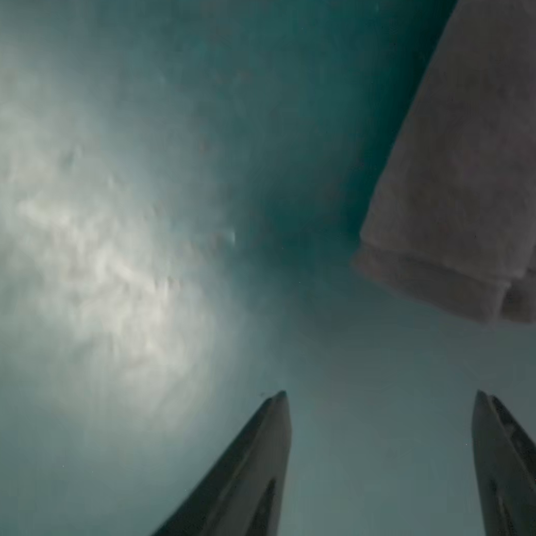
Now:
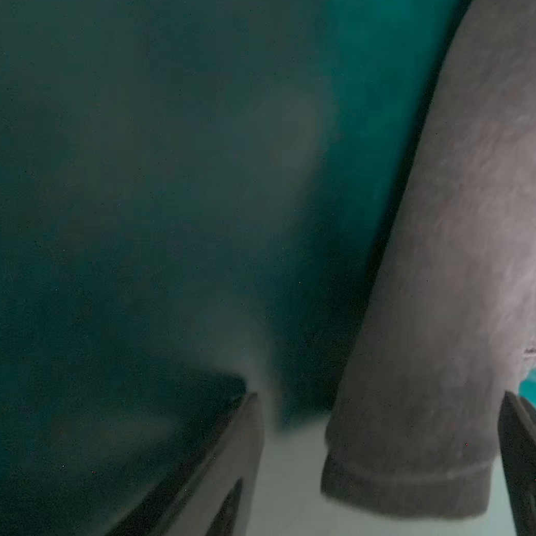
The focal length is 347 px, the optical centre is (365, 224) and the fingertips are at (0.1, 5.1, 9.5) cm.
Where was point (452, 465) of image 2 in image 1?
[448, 254]
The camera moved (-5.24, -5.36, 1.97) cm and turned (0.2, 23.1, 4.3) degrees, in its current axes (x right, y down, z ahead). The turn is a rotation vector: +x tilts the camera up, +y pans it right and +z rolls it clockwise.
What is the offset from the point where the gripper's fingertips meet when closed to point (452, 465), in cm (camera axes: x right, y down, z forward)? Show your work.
Same point in image 1: (448, 254)
Lens distortion: small
Without the rotation = (448, 254) rotated by (-0.2, -23.1, -4.3) degrees = (308, 254)
Disparity in y = 254 - 465 = -211 px
Pixels from centre = 254 - 224 = 30 px
Depth = (focal length * move down - pixels from centre * move ahead) / disparity = (347 * (-5.36) - 30 * 1.97) / (-211) = (-1859.92 - 59.1) / (-211) = -1919.02 / (-211) = 9.1 cm
Right of the camera ≈ 2.3 cm
Down from the camera ≈ 5.9 cm
Offset = (right, down, depth) - fingertips = (2.3, 5.9, 9.1) - (0.1, 5.1, 9.5) = (2.2, 0.8, -0.4) cm
Is that point where the fingertips would close? maybe
